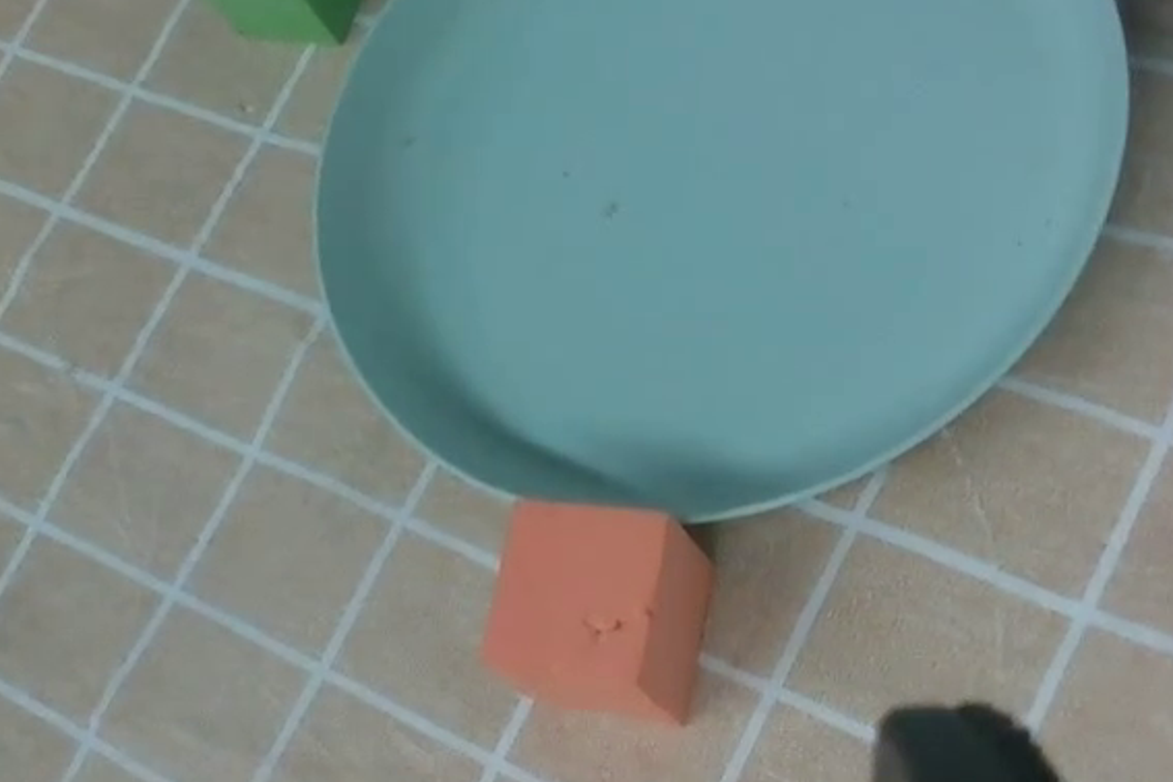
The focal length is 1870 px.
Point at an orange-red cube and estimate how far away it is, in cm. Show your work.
Location: (594, 613)
Edge pixels: (494, 592), (704, 627)
Size in pixels = √((704 - 494)² + (627 - 592)²) = 213 px
Actual size ≈ 4.5 cm
Distance from the camera = focal length · actual size / size in pixels = 1870 · 4.5 / 213 = 39.5 cm
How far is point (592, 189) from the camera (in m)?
0.454
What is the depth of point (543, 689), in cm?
38.8
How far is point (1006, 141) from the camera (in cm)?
41.4
